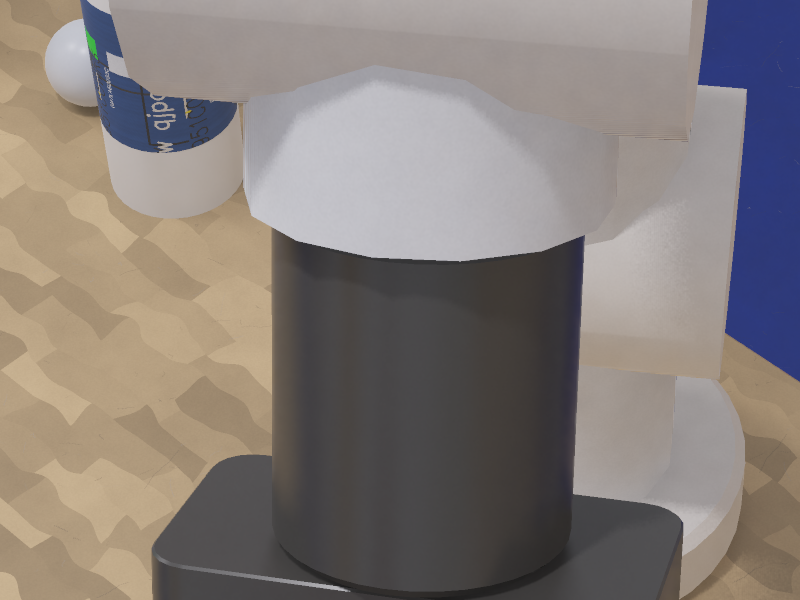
At what distance from the camera does the spot at (234, 28) appear? 485 mm
Could you estimate how far the spot at (720, 23) is from the camera? 2486 mm
From the camera's point of view, is the spot at (594, 491) more than 700 mm away? Reply YES or NO. YES
What's the depth of the spot at (110, 445) in this frame? 1033 mm
How far is the spot at (328, 67) from where the picture was taken? 491 mm
From this vantage point, how far off is the spot at (126, 110)? 1076 mm
Is the gap between the camera and the spot at (217, 205) smaller than 2000 mm? Reply YES or NO. YES
dist the spot at (594, 491) to the spot at (126, 110)? 273 mm
